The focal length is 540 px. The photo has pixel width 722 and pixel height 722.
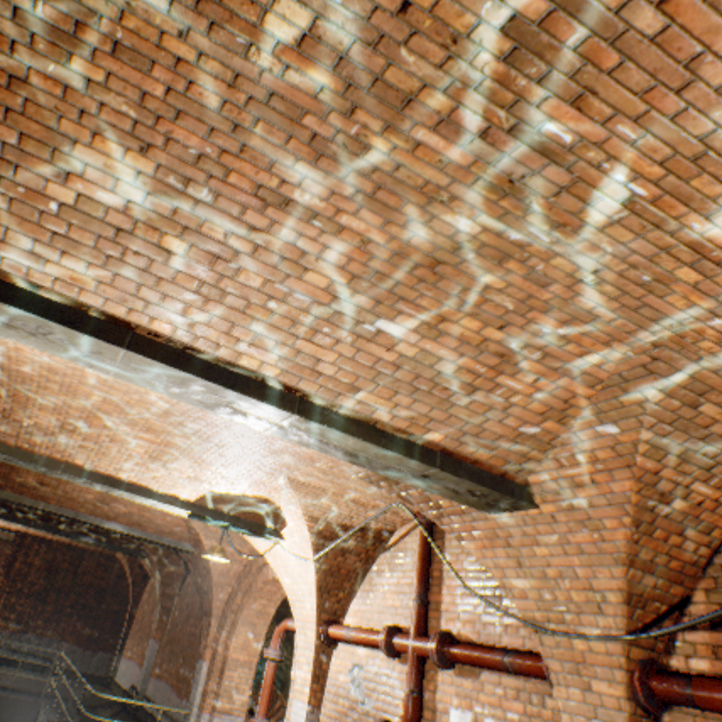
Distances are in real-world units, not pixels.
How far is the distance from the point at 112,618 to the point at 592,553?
66.3ft

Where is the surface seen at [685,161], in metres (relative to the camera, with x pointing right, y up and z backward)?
(1.22, 0.77, -2.18)

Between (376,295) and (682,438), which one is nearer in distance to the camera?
(376,295)

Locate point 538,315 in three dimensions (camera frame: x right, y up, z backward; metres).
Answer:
(0.97, 0.27, -3.17)

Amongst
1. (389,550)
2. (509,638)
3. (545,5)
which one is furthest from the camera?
(389,550)

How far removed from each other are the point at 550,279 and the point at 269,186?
1.51 meters

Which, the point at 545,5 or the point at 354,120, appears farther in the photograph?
the point at 354,120

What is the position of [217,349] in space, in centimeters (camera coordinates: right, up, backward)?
(-97, 9, -352)

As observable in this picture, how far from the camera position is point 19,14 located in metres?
1.85

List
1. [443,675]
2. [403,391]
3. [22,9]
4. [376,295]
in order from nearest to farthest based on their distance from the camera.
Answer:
[22,9] → [376,295] → [403,391] → [443,675]

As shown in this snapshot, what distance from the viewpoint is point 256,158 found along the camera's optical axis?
93.3 inches

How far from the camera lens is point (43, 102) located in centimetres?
217

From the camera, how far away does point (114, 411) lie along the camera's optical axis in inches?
238

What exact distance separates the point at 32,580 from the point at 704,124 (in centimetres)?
2272

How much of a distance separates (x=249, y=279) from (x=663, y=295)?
216 cm

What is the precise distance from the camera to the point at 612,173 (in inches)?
89.4

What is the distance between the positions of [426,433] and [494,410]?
555 mm

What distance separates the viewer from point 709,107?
1961 mm

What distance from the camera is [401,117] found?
6.99 feet

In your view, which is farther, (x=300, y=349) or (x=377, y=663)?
(x=377, y=663)

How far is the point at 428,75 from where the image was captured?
196 centimetres

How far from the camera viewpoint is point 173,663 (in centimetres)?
1441

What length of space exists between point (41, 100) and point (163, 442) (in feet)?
16.8
